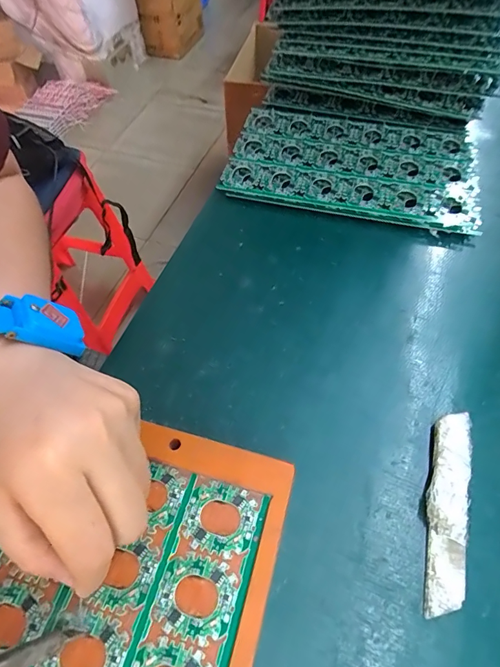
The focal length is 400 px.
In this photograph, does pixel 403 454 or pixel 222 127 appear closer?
pixel 403 454

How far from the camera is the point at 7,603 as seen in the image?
18.5cm

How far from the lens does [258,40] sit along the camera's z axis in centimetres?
123.3

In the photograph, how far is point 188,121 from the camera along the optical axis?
1.684 meters

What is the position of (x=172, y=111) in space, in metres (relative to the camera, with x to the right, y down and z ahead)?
(-0.335, -0.954, 1.733)

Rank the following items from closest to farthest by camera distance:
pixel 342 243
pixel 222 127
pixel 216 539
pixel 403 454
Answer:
1. pixel 216 539
2. pixel 403 454
3. pixel 342 243
4. pixel 222 127

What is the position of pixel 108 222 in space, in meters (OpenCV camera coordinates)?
(-0.329, -0.257, 0.935)

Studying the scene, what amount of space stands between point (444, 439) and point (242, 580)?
0.428 feet

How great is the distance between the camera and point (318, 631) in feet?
0.609

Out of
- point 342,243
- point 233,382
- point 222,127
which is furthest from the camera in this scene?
point 222,127

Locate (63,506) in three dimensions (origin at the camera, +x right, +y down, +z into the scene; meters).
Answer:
(-0.067, 0.062, 0.145)

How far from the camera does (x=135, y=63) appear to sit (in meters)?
1.808

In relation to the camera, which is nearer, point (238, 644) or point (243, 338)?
point (238, 644)

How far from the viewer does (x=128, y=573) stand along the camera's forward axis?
19.0 cm

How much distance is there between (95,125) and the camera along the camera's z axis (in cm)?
163.6

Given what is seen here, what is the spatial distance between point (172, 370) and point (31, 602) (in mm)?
134

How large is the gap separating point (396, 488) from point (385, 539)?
2.7cm

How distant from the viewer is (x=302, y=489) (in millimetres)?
218

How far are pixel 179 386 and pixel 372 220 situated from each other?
0.204 metres

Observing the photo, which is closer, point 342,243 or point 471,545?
point 471,545

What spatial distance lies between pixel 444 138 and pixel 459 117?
31 millimetres

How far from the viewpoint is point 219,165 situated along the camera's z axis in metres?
1.531

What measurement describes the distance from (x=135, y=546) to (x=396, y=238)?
27.6cm
